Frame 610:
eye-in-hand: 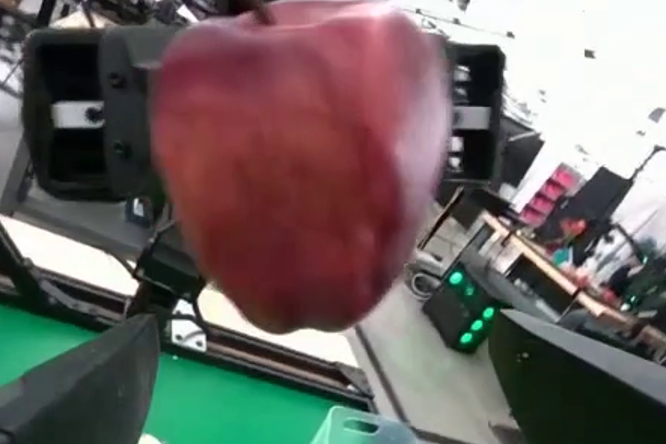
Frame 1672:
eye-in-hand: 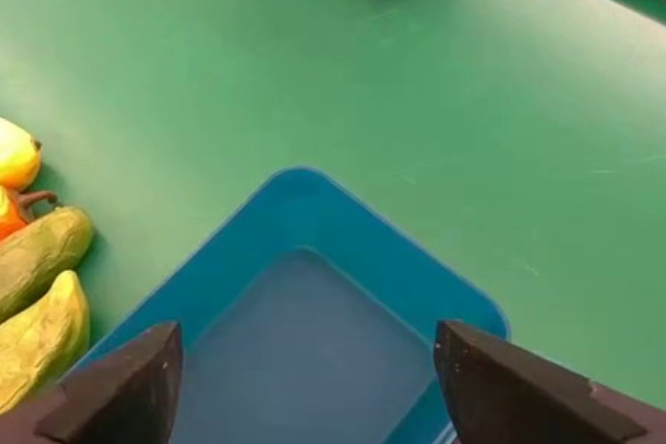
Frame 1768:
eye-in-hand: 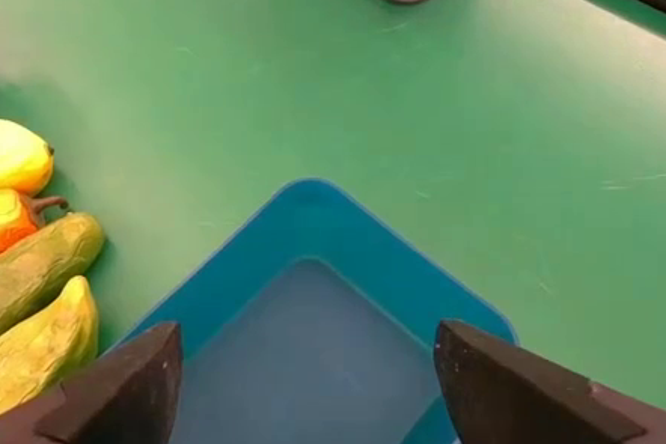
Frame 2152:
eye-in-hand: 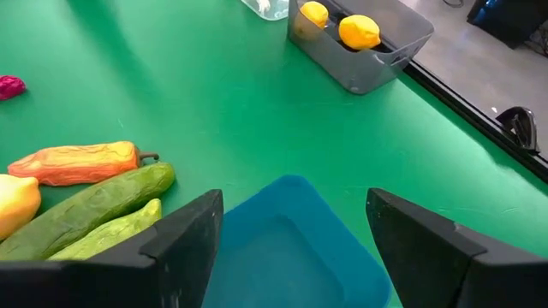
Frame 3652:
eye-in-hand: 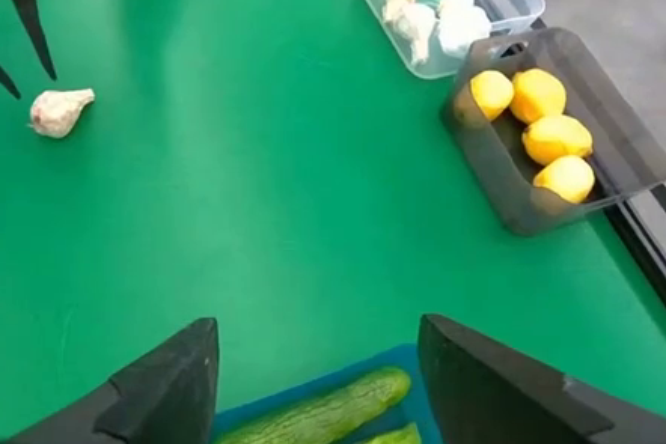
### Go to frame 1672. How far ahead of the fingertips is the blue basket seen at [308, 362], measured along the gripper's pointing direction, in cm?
about 13.3 cm

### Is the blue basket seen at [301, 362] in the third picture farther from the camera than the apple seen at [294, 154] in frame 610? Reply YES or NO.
YES

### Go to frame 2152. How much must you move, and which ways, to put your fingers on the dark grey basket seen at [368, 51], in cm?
right 11.6 cm, up 5.3 cm, forward 29.6 cm

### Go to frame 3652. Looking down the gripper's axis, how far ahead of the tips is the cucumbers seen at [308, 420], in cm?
about 20.1 cm

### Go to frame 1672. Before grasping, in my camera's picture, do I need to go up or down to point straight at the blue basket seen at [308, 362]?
down

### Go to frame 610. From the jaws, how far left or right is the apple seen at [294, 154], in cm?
left 0.6 cm

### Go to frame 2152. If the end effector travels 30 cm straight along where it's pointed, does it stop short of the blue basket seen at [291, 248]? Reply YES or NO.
NO

